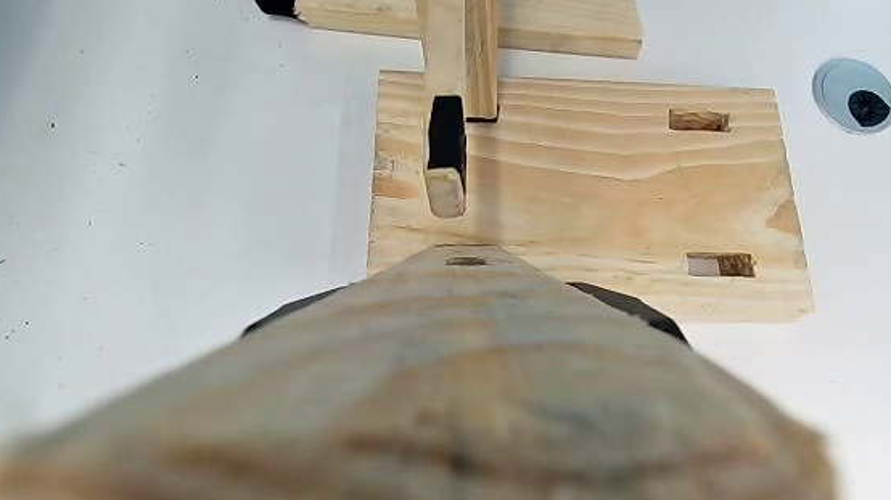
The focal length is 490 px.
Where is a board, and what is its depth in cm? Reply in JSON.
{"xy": [605, 188], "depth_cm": 24.7}
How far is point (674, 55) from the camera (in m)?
0.320
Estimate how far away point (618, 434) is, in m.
0.054
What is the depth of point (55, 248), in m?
0.267
